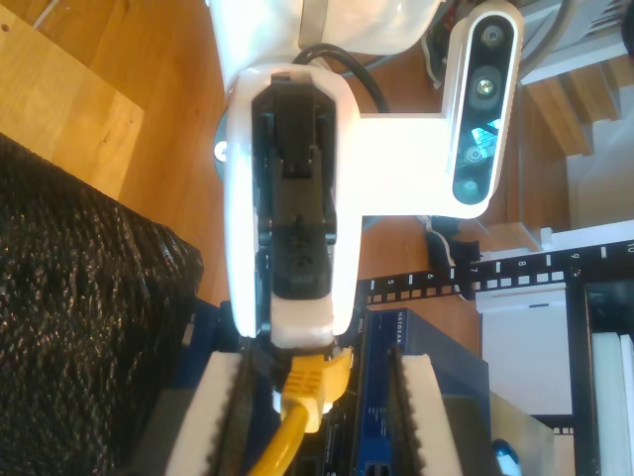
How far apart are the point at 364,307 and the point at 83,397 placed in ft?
0.901

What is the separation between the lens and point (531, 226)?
2983 millimetres

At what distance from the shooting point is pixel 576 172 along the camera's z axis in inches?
148.24

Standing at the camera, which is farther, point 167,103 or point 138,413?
point 167,103

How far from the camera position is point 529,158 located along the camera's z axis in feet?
10.258

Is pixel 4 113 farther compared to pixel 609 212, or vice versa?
pixel 609 212

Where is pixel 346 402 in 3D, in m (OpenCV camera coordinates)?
(0.021, 0.160, 0.580)

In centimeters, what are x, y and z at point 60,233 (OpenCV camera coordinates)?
(-22.7, -0.2, 52.5)

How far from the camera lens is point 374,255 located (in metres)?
2.538

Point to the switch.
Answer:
[381,398]

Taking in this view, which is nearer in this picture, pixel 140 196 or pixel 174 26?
pixel 140 196

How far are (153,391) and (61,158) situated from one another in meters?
0.257

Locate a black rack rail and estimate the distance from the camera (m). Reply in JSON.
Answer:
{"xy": [515, 269], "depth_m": 0.551}

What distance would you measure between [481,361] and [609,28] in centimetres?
302.2

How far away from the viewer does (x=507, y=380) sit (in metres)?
2.808

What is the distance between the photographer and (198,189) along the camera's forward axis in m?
1.802

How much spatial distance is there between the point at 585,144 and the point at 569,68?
0.600 m

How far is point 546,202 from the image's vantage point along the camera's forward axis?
327.8 centimetres

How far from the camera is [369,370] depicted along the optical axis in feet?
1.916
